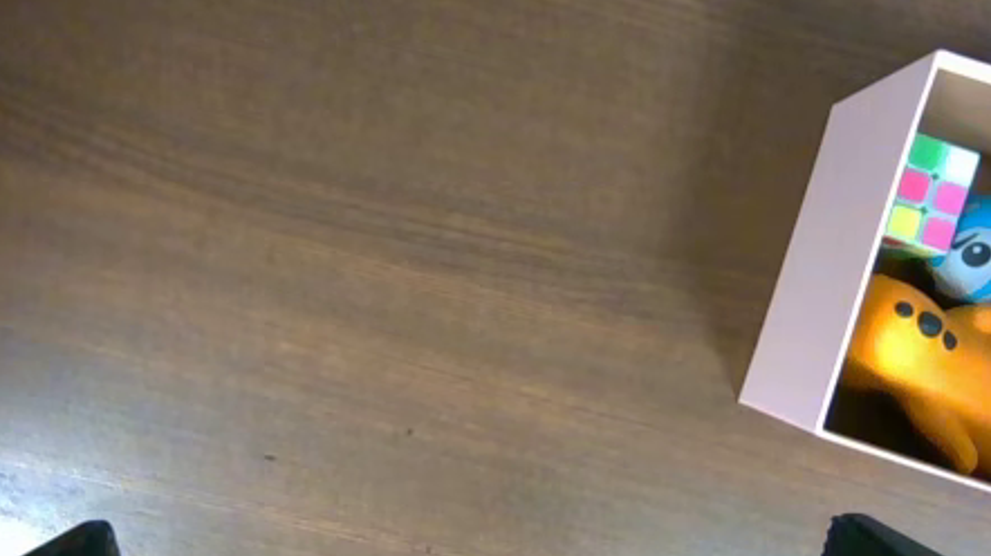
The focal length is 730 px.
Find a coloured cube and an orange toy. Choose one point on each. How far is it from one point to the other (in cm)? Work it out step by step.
Coloured cube: pixel (940, 167), depth ≈ 37.5 cm
Orange toy: pixel (985, 409), depth ≈ 36.6 cm
Difference in the image plane ≈ 12.6 cm
Depth difference = 37.5 − 36.6 = 0.9 cm
Distance = √(difference in the image plane² + depth difference²) = √(12.6² + 0.9²) = 12.6 cm
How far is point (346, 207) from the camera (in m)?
0.44
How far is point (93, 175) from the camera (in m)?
0.44
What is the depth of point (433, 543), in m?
0.43
